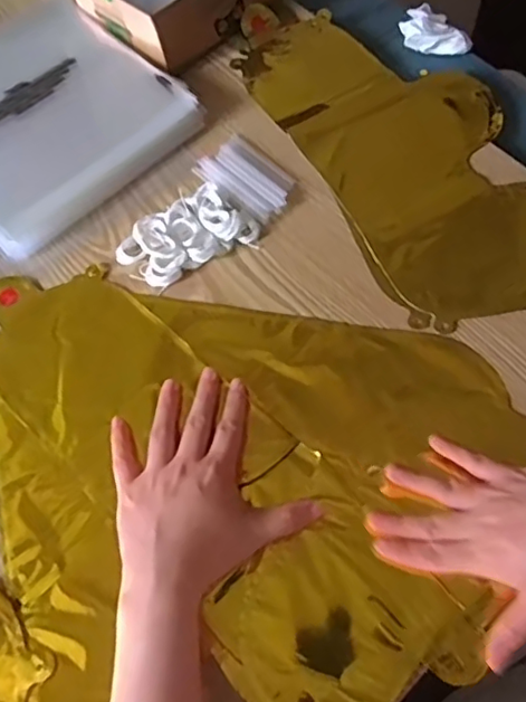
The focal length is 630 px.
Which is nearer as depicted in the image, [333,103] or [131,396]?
[131,396]

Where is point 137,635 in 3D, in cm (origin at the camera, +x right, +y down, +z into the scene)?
(-6.9, 15.9, 37.4)

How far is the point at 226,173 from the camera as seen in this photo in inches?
21.86

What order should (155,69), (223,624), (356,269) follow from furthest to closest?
(155,69) > (356,269) > (223,624)

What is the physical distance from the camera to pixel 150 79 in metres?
0.598

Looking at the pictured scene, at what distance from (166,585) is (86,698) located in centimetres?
9.6

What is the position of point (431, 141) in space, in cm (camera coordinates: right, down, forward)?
(16.0, -19.9, 57.5)

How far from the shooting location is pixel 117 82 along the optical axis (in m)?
0.601

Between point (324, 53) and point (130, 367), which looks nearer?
point (130, 367)

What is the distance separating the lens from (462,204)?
530 millimetres

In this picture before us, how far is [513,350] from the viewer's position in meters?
0.477

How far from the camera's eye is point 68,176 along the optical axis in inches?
22.78

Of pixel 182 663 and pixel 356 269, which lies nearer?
pixel 182 663

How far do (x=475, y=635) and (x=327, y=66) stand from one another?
0.519 metres

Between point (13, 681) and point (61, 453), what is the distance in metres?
0.142

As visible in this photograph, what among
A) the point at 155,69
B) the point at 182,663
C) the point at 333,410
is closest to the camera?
the point at 182,663

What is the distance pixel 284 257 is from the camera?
1.738 ft

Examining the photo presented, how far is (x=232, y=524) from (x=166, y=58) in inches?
17.07

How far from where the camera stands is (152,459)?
451 millimetres

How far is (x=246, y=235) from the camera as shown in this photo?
0.536 m

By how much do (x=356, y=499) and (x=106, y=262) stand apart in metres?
0.281

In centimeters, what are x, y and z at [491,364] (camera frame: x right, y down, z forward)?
(17.7, 1.1, 47.4)

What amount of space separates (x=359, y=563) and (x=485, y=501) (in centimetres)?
9.3
